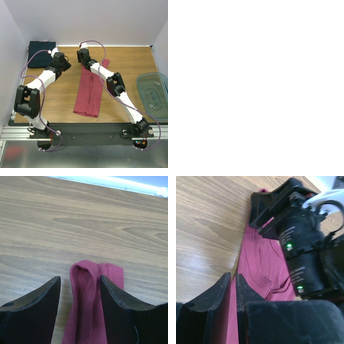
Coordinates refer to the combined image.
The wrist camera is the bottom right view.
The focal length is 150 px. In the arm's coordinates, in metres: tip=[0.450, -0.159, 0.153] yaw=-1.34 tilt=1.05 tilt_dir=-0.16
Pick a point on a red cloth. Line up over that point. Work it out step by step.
Red cloth: at (263, 261)
Going straight down, the gripper lands at: (192, 271)
Error right in the image ≈ 0.159 m
Error up in the image ≈ 0.019 m
Image right, in the arm's axes = (cos(yaw), sin(yaw)) = (cos(-1.34), sin(-1.34)) = (0.229, -0.973)
Image up, in the arm's axes = (-sin(yaw), cos(yaw)) = (0.973, 0.229)
Move = error right · image right + error up · image up = 0.159 · (0.229, -0.973) + 0.019 · (0.973, 0.229) = (0.055, -0.150) m
Goal = tip + move = (0.450, -0.159) + (0.055, -0.150) = (0.505, -0.309) m
Length of the move = √(0.055² + (-0.150)²) = 0.160 m
Already lined up (within 0.02 m)? 0.160 ≥ 0.02, so no
